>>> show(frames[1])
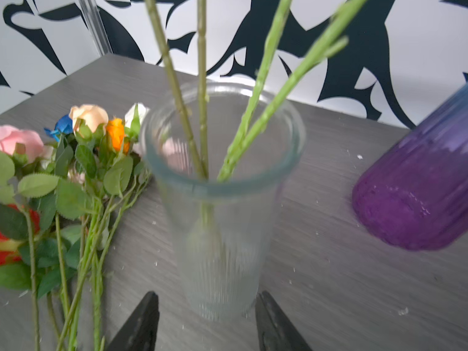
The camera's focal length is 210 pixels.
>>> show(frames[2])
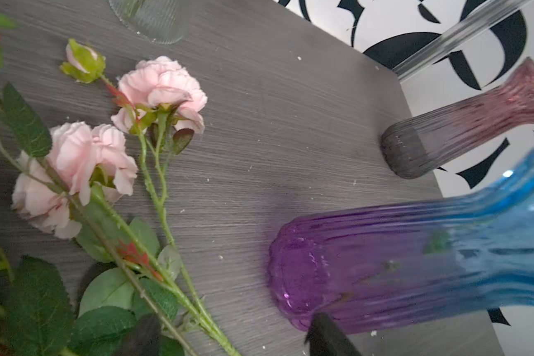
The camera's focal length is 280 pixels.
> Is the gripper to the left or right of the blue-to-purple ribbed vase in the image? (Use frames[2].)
left
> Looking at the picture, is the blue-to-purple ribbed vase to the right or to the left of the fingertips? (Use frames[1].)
right
